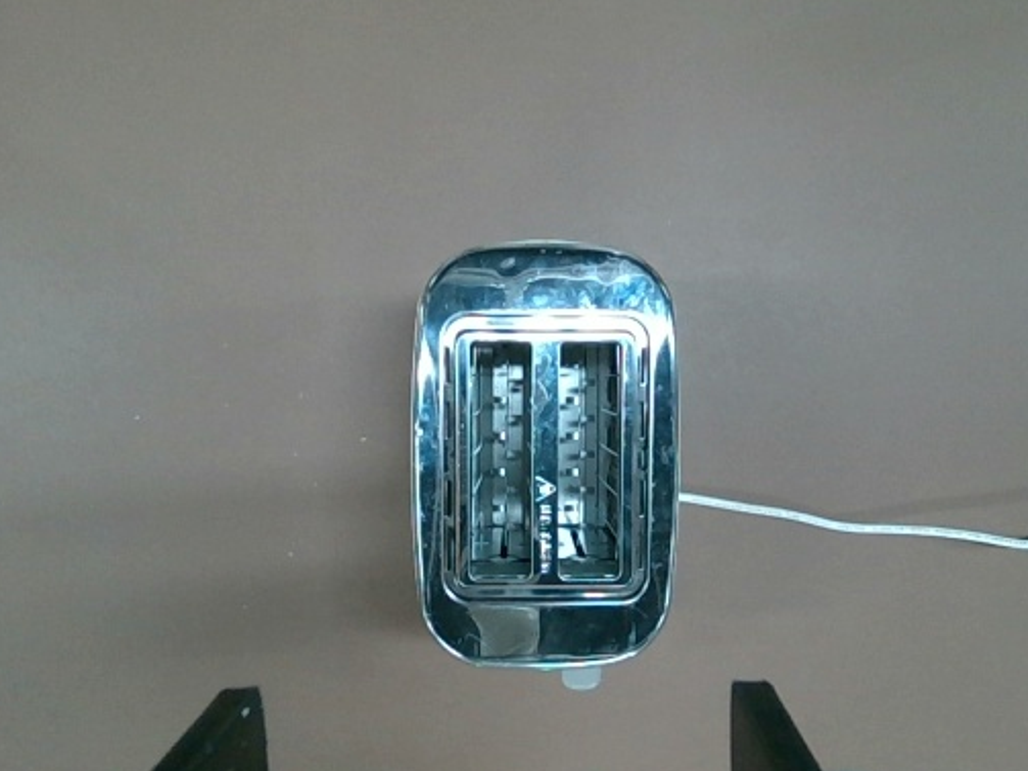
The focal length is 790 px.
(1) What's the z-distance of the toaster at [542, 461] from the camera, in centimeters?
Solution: 46.0 centimeters
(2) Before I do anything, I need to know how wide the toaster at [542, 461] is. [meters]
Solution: 0.153 meters
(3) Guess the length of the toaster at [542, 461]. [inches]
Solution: 9.7 inches
